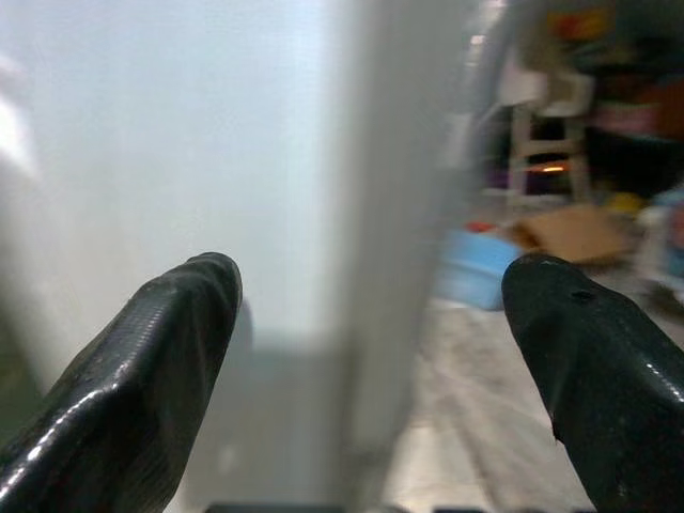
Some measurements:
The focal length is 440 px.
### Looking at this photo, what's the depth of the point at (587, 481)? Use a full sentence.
The point at (587, 481) appears at a camera distance of 7.2 cm.

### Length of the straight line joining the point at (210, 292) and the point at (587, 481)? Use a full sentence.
distance from the point at (210, 292) to the point at (587, 481) is roughly 7.3 cm

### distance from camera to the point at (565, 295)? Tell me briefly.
The depth at the point at (565, 295) is 7.8 cm.

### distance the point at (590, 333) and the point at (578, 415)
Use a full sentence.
The real-world distance between the point at (590, 333) and the point at (578, 415) is approximately 1.4 cm.

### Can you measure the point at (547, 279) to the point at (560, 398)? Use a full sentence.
Going straight from the point at (547, 279) to the point at (560, 398) covers 2.3 cm.

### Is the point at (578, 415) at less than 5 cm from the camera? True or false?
false

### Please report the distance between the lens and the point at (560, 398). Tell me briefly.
The point at (560, 398) is at a depth of 7.6 cm.

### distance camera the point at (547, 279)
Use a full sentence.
Relative to the camera, the point at (547, 279) sits at a depth of 8.7 cm.

